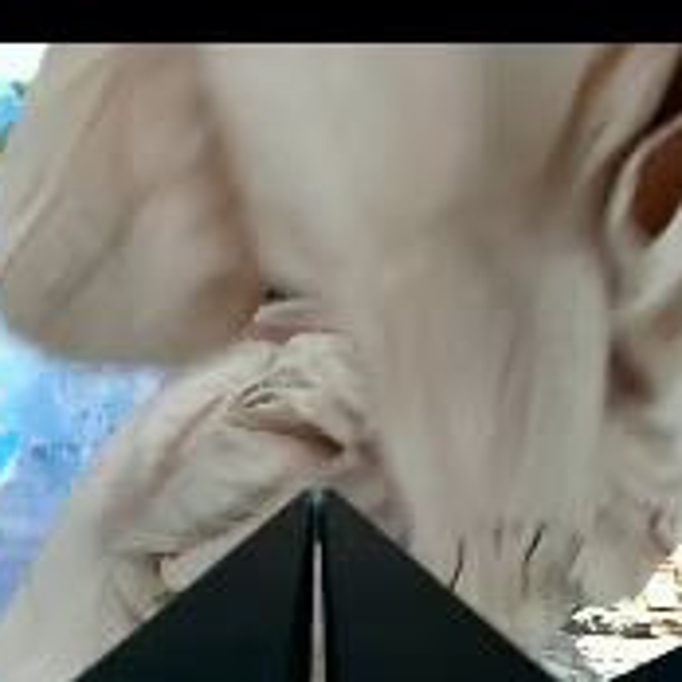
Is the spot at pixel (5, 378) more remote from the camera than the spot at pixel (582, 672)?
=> Yes
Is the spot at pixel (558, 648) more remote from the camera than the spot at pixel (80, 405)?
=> No
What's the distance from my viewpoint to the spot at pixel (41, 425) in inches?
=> That's 27.8 inches.
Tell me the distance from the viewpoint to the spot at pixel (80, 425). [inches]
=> About 27.7 inches.
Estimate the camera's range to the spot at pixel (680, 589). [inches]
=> Looks like 24.7 inches.
